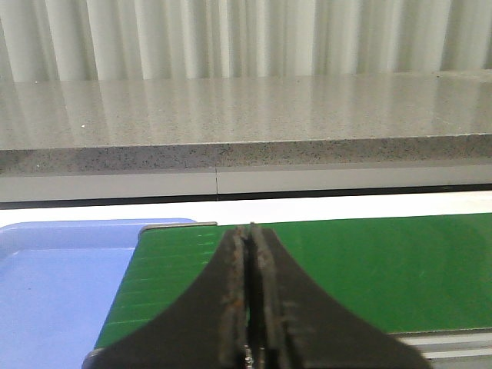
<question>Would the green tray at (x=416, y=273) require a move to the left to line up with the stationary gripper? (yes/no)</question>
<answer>Yes.</answer>
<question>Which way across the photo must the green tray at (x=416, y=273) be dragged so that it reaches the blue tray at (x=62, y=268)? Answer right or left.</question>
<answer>Left.</answer>
